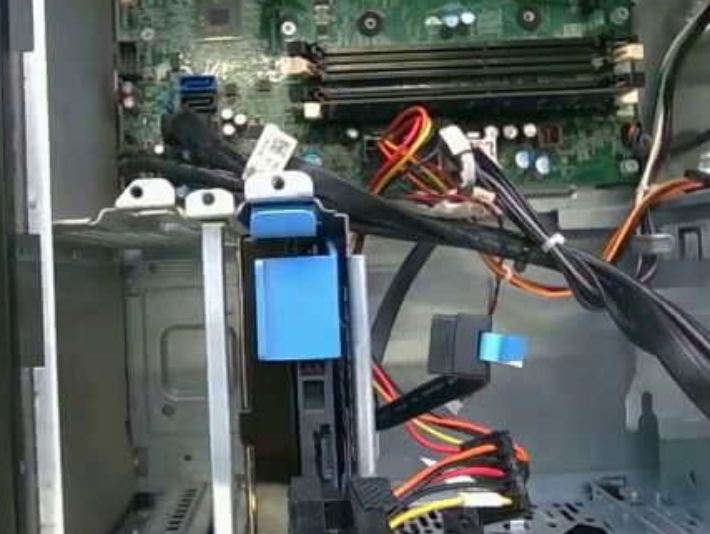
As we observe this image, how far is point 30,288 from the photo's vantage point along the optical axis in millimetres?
152

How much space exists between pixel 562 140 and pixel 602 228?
4.8 centimetres

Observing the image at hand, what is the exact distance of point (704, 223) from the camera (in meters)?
0.27

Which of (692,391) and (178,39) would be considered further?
(178,39)

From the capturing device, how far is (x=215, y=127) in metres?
0.29

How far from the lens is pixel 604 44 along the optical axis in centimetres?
31.3

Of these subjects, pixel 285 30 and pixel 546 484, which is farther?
pixel 546 484

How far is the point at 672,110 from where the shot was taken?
32.4 centimetres

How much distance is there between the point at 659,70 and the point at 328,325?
25.0 cm

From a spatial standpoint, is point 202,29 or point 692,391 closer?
point 692,391

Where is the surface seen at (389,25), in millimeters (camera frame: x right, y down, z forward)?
(16, -115, 314)

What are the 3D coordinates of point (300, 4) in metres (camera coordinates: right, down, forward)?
(-0.026, -0.125, 0.310)

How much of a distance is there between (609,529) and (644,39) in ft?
0.75

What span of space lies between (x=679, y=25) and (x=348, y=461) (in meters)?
0.28

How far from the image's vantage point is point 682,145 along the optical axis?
1.091 feet

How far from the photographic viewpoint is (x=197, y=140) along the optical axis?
0.25m

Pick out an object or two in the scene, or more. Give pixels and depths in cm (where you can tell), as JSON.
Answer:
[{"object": "black wire connector", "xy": [502, 476]}, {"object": "disk", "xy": [298, 306], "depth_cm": 16.9}]

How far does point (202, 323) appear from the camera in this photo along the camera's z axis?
1.045 feet
